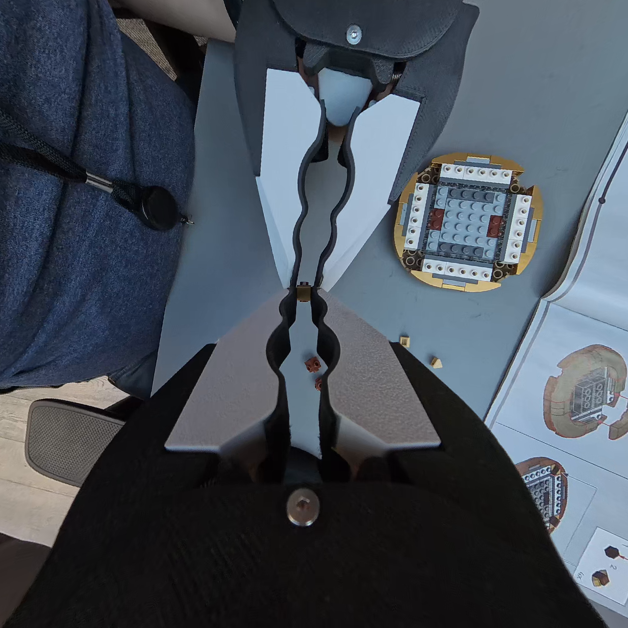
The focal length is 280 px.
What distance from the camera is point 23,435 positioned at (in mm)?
1031

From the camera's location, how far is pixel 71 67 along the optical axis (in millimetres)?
152

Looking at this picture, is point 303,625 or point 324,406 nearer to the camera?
point 303,625

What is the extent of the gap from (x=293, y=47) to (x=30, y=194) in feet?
0.518

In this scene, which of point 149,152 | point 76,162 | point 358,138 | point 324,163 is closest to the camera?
point 358,138

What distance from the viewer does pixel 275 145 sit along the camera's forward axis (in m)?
0.123

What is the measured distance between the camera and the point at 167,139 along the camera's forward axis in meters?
0.214

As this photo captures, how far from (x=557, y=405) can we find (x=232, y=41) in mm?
394

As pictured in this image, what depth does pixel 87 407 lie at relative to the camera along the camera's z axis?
331 mm

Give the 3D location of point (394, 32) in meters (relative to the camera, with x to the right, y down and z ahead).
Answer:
(0.030, -0.105, 0.105)

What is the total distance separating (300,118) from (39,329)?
0.213 meters

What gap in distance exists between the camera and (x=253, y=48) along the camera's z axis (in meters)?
0.110

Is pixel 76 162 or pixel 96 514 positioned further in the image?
pixel 76 162

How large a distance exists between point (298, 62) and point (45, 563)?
0.559 feet

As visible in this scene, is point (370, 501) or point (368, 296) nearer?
point (370, 501)

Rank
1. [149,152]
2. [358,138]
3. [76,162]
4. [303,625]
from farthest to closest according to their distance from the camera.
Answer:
[149,152]
[76,162]
[358,138]
[303,625]

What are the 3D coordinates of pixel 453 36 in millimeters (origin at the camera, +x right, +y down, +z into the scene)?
(53, -106, 107)

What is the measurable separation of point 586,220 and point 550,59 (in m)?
0.126

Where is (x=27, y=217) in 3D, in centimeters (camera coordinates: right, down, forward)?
(-15.8, -5.3, 15.0)

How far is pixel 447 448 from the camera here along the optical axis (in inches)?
2.53

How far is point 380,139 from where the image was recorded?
12.1 centimetres

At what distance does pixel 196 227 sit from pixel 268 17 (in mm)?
169

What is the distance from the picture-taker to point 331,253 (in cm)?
14.2
